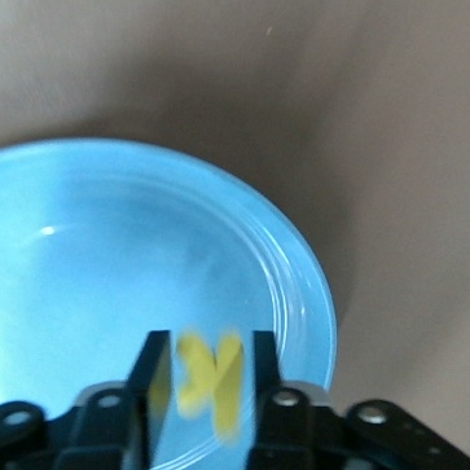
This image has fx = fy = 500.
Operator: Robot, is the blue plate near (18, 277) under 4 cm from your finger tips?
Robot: no
